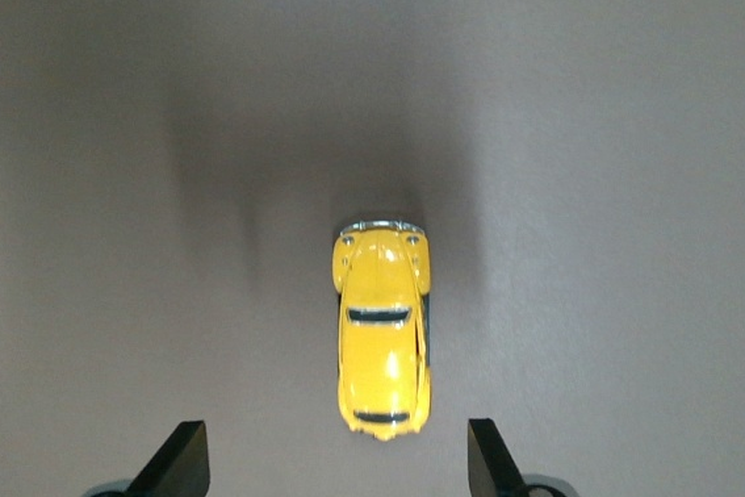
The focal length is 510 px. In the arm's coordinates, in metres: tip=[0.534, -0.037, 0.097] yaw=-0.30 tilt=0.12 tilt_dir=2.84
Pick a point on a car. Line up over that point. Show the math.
Car: pixel (381, 330)
Going straight down, the gripper lands at: (363, 366)
Offset right in the picture ≈ 0.009 m
Offset up in the picture ≈ 0.016 m
Picture right, in the arm's axes = (cos(yaw), sin(yaw)) = (cos(-0.30), sin(-0.30)) = (0.955, -0.296)
Picture up, in the arm's axes = (-sin(yaw), cos(yaw)) = (0.296, 0.955)
Move = offset right × picture right + offset up × picture up = 0.009 × (0.955, -0.296) + 0.016 × (0.296, 0.955) = (0.013, 0.013) m
Goal = tip + move = (0.534, -0.037) + (0.013, 0.013) = (0.547, -0.024) m
Length of the move = √(0.013² + 0.013²) = 0.018 m
Lined up already (within 0.02 m)? 0.018 < 0.02, so yes
